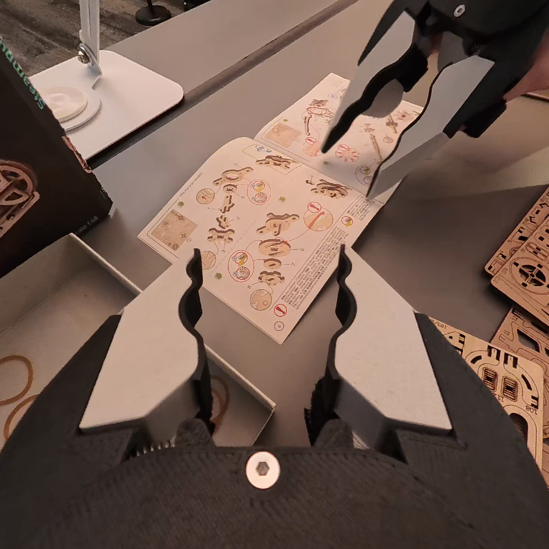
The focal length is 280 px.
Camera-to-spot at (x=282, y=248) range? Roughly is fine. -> Roughly 21 cm from the viewpoint.
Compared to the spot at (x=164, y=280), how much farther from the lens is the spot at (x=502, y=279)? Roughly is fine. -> I'd say 9 cm.
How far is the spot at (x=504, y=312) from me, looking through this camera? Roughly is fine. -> It's 20 cm away.
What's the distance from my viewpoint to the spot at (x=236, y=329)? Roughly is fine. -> That's 19 cm.
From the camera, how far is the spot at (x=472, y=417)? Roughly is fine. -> It's about 6 cm away.
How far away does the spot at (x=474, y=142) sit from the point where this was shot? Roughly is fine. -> Looks like 28 cm.
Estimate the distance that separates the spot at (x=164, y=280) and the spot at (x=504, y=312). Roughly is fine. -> roughly 22 cm
